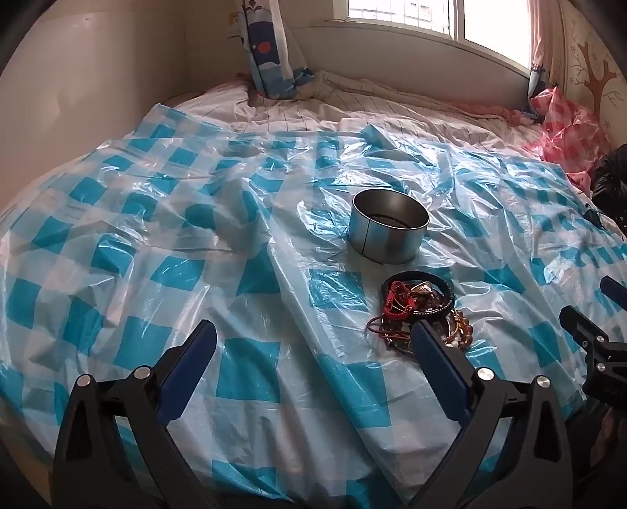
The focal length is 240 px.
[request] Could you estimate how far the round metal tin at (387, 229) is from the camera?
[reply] 25.2 cm
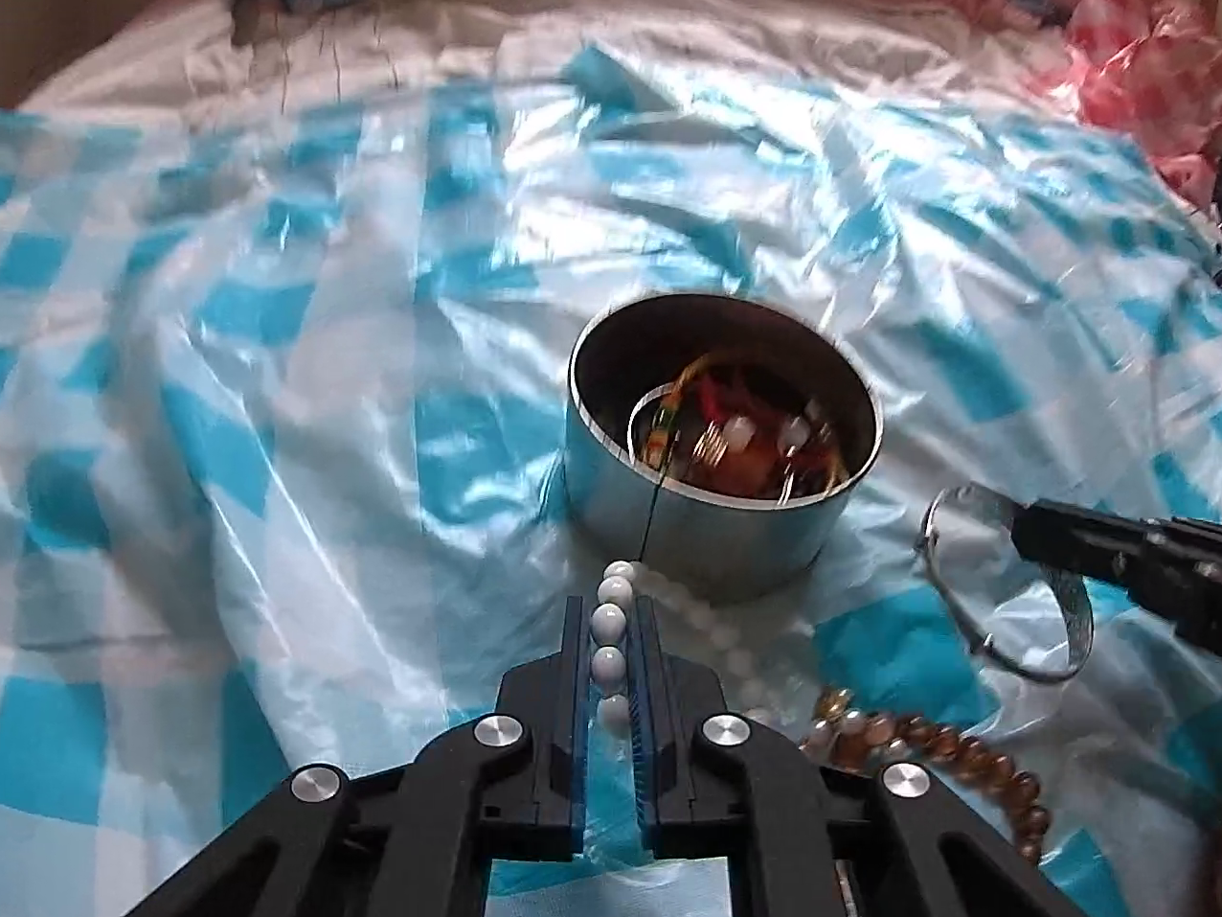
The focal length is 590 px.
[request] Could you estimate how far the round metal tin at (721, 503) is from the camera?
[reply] 14.6 cm
